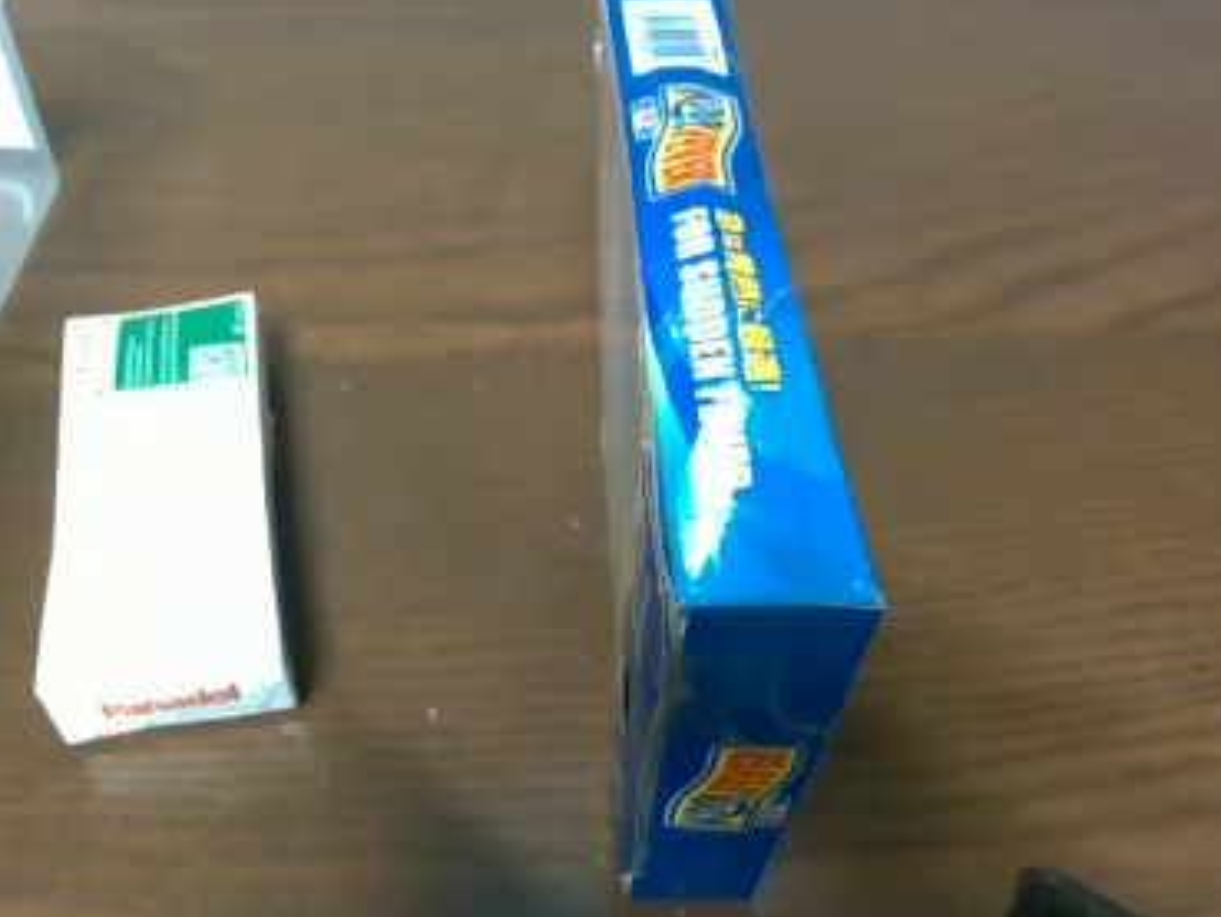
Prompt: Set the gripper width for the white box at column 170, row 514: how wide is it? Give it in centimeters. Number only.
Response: 4.9

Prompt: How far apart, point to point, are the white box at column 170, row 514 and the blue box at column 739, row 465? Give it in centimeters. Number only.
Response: 14.6

